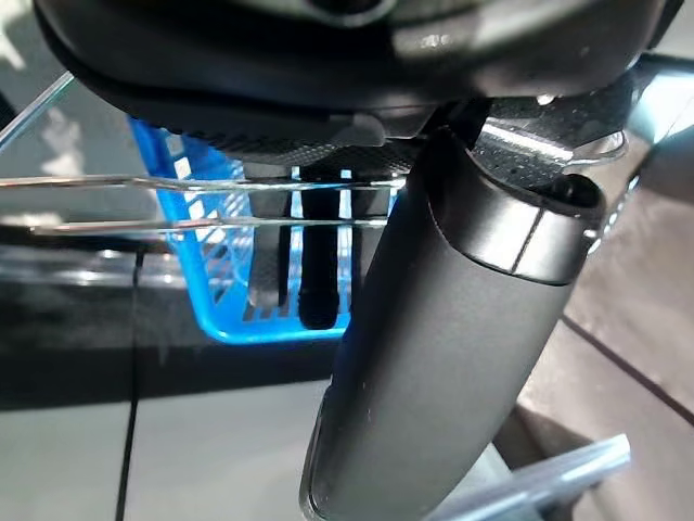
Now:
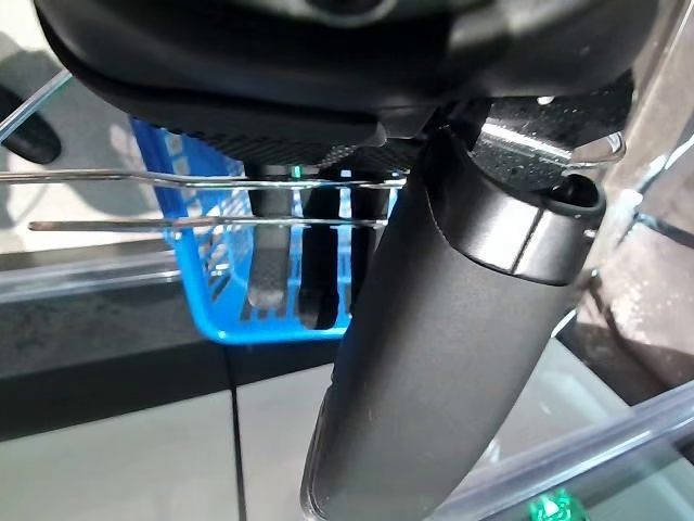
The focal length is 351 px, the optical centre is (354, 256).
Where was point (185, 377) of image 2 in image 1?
[88, 386]
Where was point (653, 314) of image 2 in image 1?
[541, 385]
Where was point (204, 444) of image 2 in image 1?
[95, 462]
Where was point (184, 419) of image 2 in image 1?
[78, 432]
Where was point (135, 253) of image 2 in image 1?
[64, 251]
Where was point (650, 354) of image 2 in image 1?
[533, 420]
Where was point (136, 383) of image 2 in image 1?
[29, 386]
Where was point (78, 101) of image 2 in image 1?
[42, 89]
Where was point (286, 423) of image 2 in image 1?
[189, 450]
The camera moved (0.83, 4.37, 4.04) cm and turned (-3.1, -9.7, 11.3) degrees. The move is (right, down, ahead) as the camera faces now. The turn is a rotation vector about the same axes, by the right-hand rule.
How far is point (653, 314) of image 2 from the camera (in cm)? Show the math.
Same point in image 1: (541, 385)
Lens distortion: small
Corrected for the turn = (541, 385) rotated by (3.1, 9.7, -11.3) degrees = (645, 329)
Disparity in y = 329 - 314 = 15 px
Pixels from centre = 329 - 256 = 73 px
Depth = (focal length * move down - pixels from centre * move ahead) / disparity = (351 * 4.37 - 73 * 4.04) / 15 = (1533.87 - 294.92) / 15 = 1238.95 / 15 = 82.6 cm
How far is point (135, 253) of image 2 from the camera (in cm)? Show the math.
Same point in image 1: (64, 251)
Lens distortion: small
Corrected for the turn = (64, 251) rotated by (3.1, 9.7, -11.3) degrees = (155, 279)
Disparity in y = 279 - 253 = 26 px
Pixels from centre = 279 - 256 = 23 px
Depth = (focal length * move down - pixels from centre * move ahead) / disparity = (351 * 4.37 - 23 * 4.04) / 26 = (1533.87 - 92.92) / 26 = 1440.95 / 26 = 55.4 cm
